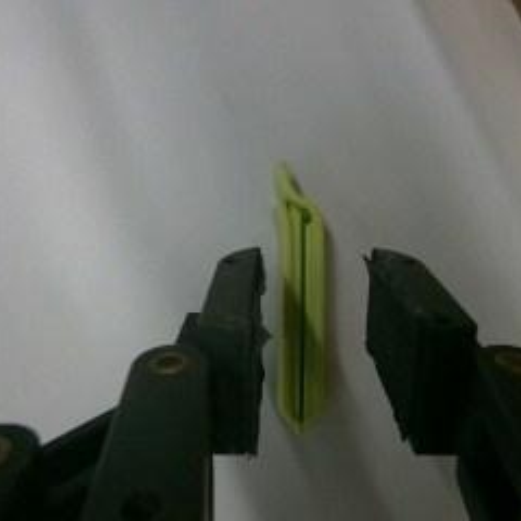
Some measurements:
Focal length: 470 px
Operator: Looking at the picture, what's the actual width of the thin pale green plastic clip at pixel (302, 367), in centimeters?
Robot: 1.1 centimeters.
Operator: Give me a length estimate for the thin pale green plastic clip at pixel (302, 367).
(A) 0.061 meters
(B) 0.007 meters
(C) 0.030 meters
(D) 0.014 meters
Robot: (A) 0.061 meters
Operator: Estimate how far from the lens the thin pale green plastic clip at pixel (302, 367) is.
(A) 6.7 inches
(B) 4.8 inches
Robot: (B) 4.8 inches
